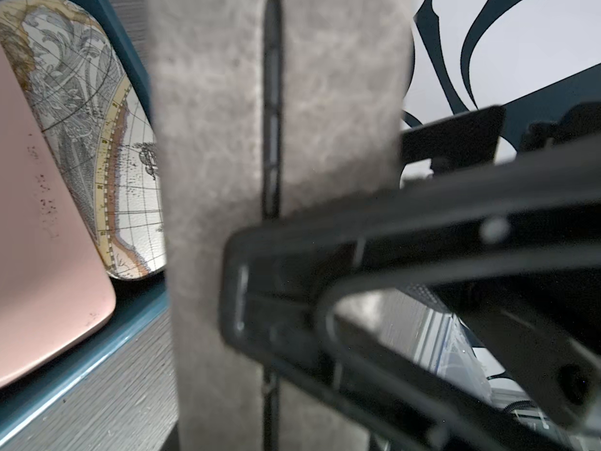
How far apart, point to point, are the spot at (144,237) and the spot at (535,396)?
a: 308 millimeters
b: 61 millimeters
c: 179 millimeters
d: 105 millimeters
c
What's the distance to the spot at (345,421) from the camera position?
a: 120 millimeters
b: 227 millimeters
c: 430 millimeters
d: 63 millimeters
d
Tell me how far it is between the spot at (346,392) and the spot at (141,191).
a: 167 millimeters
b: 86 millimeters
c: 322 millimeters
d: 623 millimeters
a
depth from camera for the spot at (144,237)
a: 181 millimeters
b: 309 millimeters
a
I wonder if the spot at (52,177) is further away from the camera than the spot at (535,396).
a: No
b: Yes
b
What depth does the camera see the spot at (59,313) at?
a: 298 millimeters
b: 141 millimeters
b
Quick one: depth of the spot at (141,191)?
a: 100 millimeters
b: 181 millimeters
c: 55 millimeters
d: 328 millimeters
b
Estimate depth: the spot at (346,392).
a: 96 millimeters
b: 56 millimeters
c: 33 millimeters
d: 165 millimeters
b
